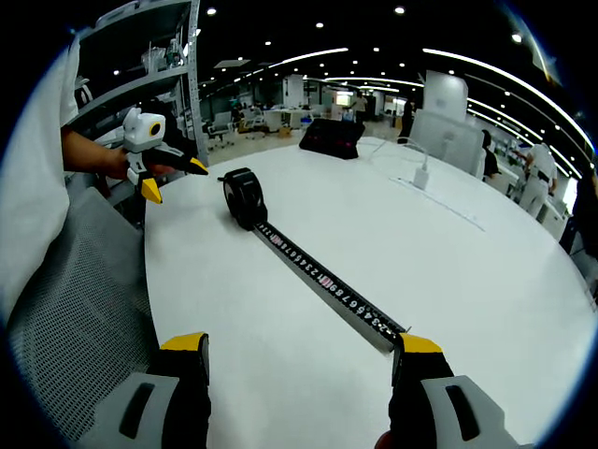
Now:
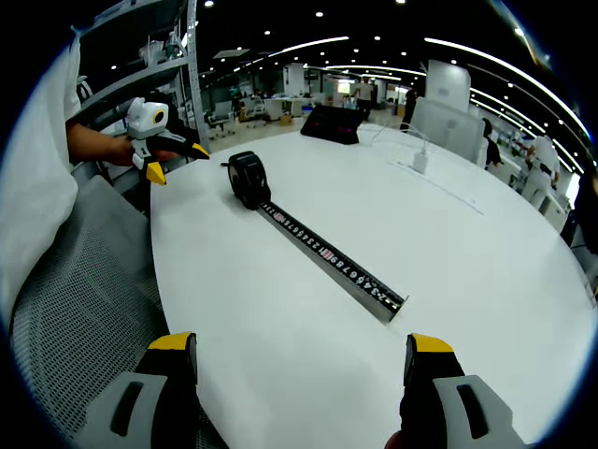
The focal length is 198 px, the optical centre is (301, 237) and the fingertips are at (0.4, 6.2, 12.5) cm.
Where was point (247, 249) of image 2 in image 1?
[242, 272]
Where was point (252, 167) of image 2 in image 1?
[248, 186]
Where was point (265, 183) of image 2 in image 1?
[262, 203]
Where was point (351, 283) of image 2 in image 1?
[351, 313]
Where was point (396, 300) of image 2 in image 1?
[398, 330]
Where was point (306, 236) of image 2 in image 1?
[303, 261]
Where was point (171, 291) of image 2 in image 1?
[163, 311]
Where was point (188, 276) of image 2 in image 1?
[180, 298]
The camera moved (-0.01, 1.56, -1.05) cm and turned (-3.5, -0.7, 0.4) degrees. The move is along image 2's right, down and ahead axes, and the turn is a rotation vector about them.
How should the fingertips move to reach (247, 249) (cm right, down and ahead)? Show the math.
In image 1: (242, 272)
Lens distortion: too large to triangulate
Depth: about 24.9 cm
Right of the camera: about -7.0 cm
Down from the camera: about 1.5 cm
From the fingertips = (right, down, depth) - fingertips = (-7.0, 1.5, 24.9) - (0.4, 6.2, 12.5) = (-7.4, -4.7, 12.4) cm
Is that point where the fingertips would close? no
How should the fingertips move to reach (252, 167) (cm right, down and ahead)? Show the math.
In image 1: (248, 186)
Lens distortion: small
Without the rotation = (248, 186) rotated by (3.5, 0.7, -0.4) degrees = (249, 173)
Disparity in y = 173 - 167 = 6 px, too small to triangulate
Depth: about 28.1 cm
Right of the camera: about -7.3 cm
Down from the camera: about -10.5 cm
From the fingertips = (right, down, depth) - fingertips = (-7.3, -10.5, 28.1) - (0.4, 6.2, 12.5) = (-7.7, -16.7, 15.6) cm
Is that point where the fingertips would close? no
